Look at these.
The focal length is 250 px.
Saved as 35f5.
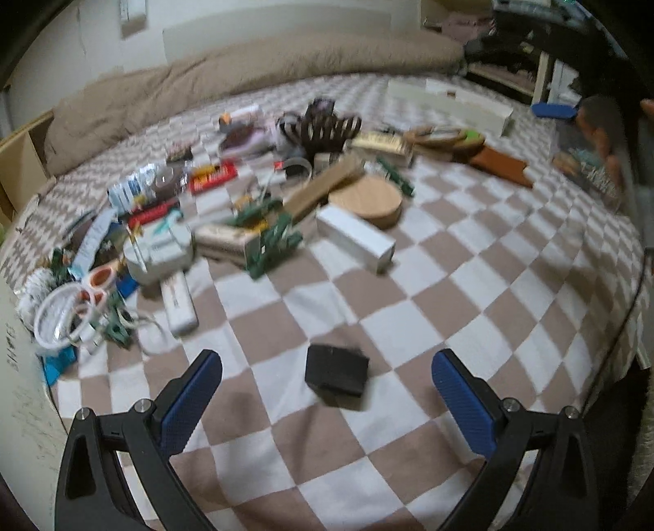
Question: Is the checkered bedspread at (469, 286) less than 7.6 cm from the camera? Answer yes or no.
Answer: No.

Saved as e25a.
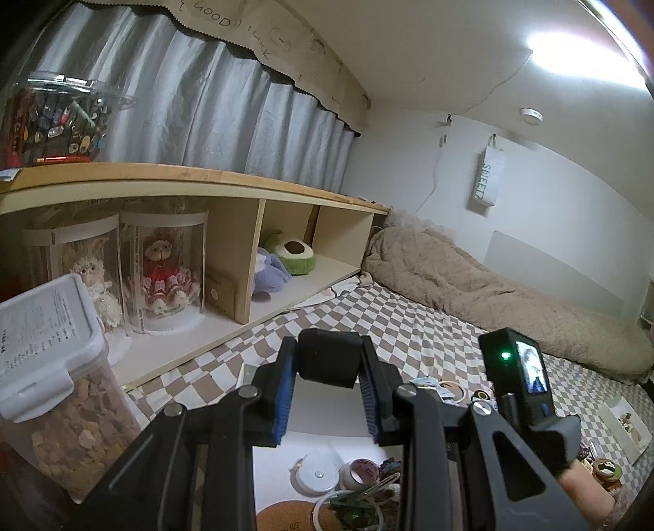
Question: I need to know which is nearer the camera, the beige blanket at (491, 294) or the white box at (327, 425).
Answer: The white box.

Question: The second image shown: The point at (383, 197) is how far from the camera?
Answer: Around 129.6 cm.

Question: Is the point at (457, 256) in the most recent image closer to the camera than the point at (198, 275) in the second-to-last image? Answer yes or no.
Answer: No.

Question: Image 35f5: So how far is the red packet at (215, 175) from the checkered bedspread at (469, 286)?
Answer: Around 31.2 cm.

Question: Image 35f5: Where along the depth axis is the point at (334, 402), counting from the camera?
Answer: Around 12.6 cm.

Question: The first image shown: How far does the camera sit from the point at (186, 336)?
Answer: Around 15.5 cm.

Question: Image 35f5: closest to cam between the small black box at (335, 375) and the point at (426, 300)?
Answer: The small black box at (335, 375).

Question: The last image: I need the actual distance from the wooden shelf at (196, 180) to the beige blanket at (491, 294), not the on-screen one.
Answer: Around 111.0 cm.

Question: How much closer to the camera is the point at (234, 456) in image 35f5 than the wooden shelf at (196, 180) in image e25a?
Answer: 16.3 cm.

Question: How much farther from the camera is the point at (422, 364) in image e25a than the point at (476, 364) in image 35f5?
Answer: 45.0 cm.

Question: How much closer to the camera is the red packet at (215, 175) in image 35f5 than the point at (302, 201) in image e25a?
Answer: 22.8 cm.

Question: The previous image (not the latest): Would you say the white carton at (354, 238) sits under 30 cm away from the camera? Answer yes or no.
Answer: Yes.

